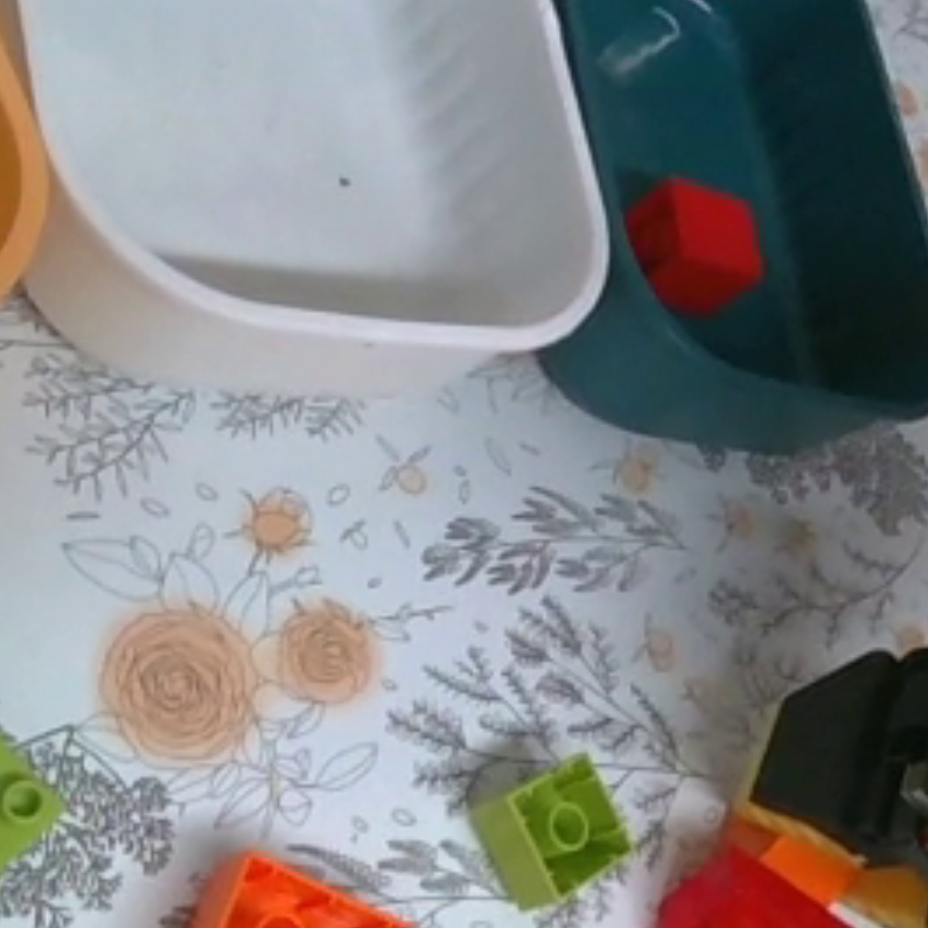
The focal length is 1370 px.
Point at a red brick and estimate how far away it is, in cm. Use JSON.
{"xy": [695, 243], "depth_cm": 47.8}
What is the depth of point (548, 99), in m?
0.412
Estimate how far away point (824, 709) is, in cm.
39.7
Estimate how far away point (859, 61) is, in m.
0.542
